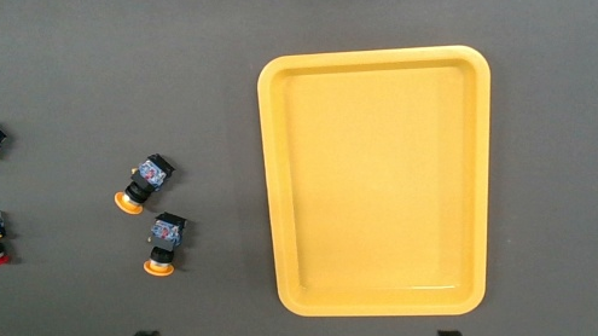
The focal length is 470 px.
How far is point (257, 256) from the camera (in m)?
0.637
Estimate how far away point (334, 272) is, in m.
0.629
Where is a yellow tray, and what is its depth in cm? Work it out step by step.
Location: (376, 181)
Edges: (373, 51), (380, 316)
Size in pixels = sqrt((380 - 373)**2 + (316 - 51)**2) = 265 px
True size ~ 33.4 cm
Distance = focal length * true size / size in pixels = 470 * 33.4 / 265 = 59.2 cm
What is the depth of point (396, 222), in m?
0.604
